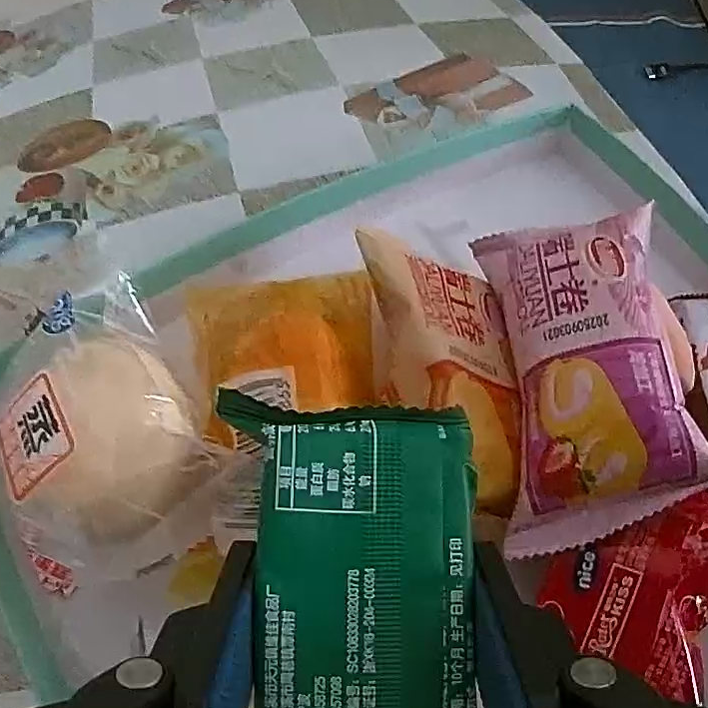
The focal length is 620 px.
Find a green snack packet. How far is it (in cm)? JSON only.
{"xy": [362, 555], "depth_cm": 10.4}
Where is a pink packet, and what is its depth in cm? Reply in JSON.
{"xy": [612, 442], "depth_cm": 14.7}
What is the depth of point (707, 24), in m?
0.364
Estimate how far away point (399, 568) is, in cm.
10.4
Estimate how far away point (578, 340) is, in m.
0.158
